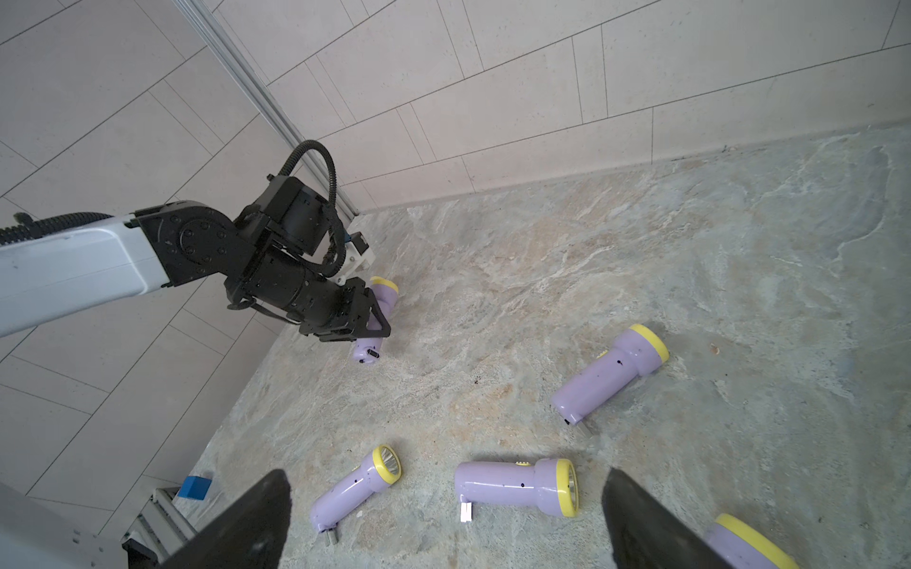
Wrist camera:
Q1. tool tip to the purple flashlight at (x=741, y=546), distance please
Report lengths in cm.
A1. 27.0 cm

Q2. Q: lateral offset of the lilac flashlight at (x=637, y=354) from the end effector's fingertips. Report lengths in cm.
A2. 20.0 cm right

Q3. Estimate how far from the lens the lilac flashlight at (x=637, y=354) is. Report lengths in cm.
A3. 32.8 cm

